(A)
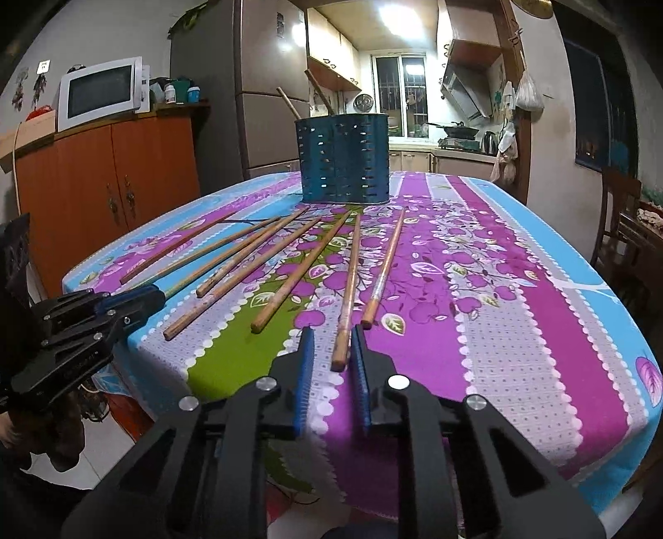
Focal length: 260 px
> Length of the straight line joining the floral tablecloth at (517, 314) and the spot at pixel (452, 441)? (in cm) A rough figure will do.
12 cm
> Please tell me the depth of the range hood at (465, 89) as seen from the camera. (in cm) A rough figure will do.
156 cm
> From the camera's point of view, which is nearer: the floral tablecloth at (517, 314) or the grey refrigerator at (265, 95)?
the floral tablecloth
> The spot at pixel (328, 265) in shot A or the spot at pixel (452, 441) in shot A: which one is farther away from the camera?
the spot at pixel (328, 265) in shot A
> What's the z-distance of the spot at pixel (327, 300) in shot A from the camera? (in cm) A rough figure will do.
17 cm
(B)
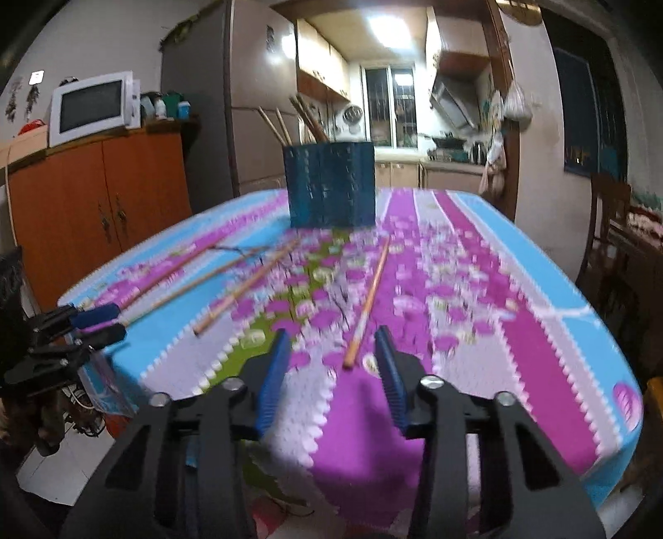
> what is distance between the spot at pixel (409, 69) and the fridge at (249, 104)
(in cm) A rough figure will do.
316 cm
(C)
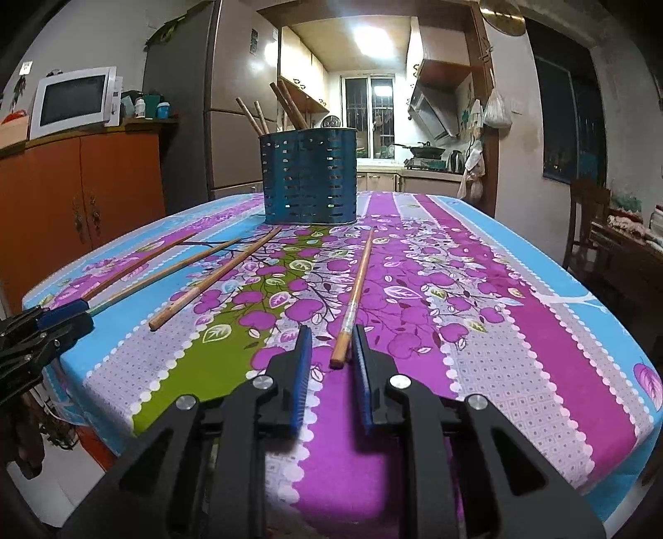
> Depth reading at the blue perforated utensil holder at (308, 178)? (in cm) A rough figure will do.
34 cm
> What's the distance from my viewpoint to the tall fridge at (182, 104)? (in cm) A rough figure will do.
81 cm
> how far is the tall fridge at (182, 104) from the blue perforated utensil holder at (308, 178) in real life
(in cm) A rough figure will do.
103 cm
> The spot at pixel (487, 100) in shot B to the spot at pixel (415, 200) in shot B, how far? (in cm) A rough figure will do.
178 cm
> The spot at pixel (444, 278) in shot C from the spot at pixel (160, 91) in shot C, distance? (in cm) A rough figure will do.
149 cm
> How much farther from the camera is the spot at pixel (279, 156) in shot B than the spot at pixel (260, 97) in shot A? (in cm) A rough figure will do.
29 cm
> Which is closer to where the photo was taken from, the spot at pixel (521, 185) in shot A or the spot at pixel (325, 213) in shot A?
the spot at pixel (325, 213) in shot A
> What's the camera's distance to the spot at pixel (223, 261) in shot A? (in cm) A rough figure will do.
24 cm
